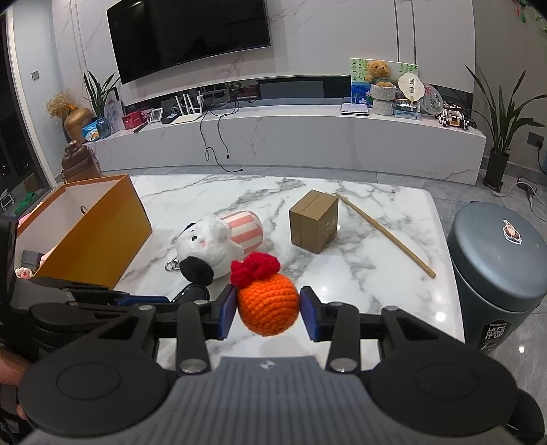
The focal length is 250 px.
1. Pixel column 104, row 59 closer than pixel column 341, row 294? Answer yes or no.
No
2. how far away is pixel column 110, row 122 from the camera in this shot
Approx. 1.78 meters
3. For this image, determine the depth of pixel column 437, row 269.
Approx. 0.28 meters
